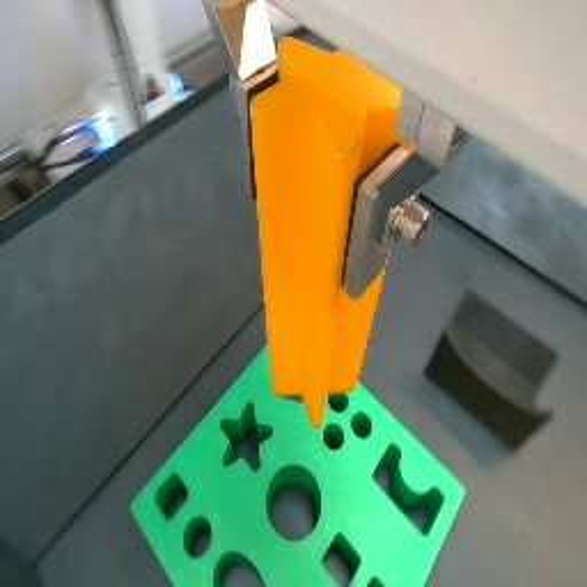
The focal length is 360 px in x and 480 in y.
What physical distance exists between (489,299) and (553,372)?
10.4 cm

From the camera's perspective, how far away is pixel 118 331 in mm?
398

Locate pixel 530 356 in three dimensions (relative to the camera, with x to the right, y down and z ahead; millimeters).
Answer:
(306, 57, 446)

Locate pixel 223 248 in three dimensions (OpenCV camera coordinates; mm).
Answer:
(-82, -46, 469)

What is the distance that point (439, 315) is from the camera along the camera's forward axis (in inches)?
19.82

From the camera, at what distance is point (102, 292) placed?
1.278 feet

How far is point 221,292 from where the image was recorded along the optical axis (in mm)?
467

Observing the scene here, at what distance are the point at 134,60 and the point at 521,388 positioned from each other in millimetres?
628

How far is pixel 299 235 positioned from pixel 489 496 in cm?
36.9

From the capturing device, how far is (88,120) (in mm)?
614

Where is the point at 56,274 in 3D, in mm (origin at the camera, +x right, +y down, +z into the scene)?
(-237, -17, 366)

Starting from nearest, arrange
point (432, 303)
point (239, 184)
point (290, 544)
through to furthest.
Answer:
point (290, 544) < point (239, 184) < point (432, 303)

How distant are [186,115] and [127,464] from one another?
31.9 centimetres

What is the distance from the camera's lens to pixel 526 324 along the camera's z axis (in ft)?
1.63

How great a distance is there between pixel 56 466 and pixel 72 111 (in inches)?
23.52

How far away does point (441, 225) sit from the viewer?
1.926 feet

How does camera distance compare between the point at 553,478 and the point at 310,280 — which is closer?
the point at 310,280

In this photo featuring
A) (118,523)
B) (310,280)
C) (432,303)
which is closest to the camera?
(310,280)

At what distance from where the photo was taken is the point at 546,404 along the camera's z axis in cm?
44.0

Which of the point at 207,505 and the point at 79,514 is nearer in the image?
the point at 207,505

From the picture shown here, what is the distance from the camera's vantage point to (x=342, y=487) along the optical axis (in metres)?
0.35

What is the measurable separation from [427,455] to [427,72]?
349mm

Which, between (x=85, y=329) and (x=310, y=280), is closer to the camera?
(x=310, y=280)
